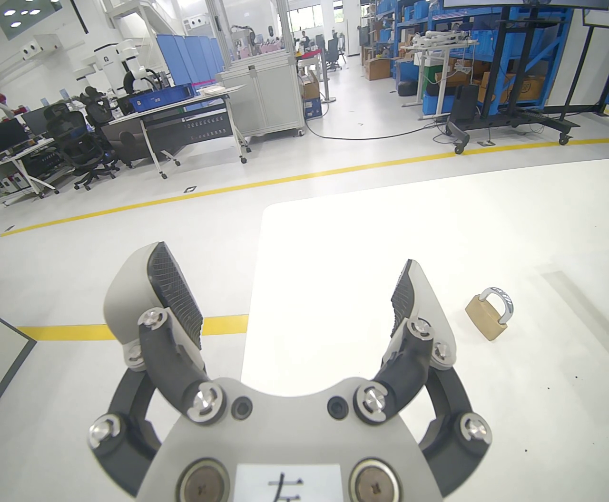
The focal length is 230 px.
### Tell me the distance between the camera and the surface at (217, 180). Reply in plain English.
The depth is 2.53m.

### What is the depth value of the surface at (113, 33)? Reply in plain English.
It's about 3.81m away.

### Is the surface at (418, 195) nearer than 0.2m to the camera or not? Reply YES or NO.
NO.

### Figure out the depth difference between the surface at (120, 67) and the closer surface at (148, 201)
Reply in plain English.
Around 0.38m, I think.

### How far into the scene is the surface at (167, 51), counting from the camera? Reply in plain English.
4.68m, roughly.

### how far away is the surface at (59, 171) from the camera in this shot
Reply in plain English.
About 3.57m.

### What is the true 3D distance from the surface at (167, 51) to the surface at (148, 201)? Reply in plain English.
It's about 4.57m.

